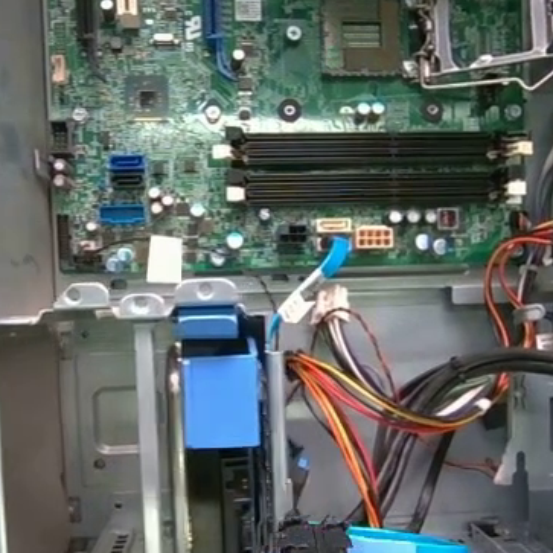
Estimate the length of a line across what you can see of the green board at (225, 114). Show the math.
Actual span ≈ 24.5 cm
Edges: (50, 117), (522, 110)
Span in pixels = sqrt((522 - 50)^2 + (117 - 110)^2) = 472 px
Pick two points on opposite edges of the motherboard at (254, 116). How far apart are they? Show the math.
Actual span ≈ 24.6 cm
Edges: (49, 118), (522, 114)
Span in pixels = sqrt((522 - 49)^2 + (118 - 114)^2) = 473 px
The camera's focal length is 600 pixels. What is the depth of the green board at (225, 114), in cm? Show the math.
Depth = focal length * actual span / span in pixels = 600 * 24.5 / 472 = 31.1 cm
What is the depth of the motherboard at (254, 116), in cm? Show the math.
Depth = focal length * actual span / span in pixels = 600 * 24.6 / 473 = 31.2 cm
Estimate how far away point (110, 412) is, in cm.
32.4
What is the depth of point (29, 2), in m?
0.280
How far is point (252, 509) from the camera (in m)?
0.180
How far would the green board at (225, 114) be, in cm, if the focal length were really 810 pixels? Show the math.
Depth = focal length * actual span / span in pixels = 810 * 24.5 / 472 = 42.0 cm
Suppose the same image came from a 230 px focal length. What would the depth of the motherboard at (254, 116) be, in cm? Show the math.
Depth = focal length * actual span / span in pixels = 230 * 24.6 / 473 = 12.0 cm
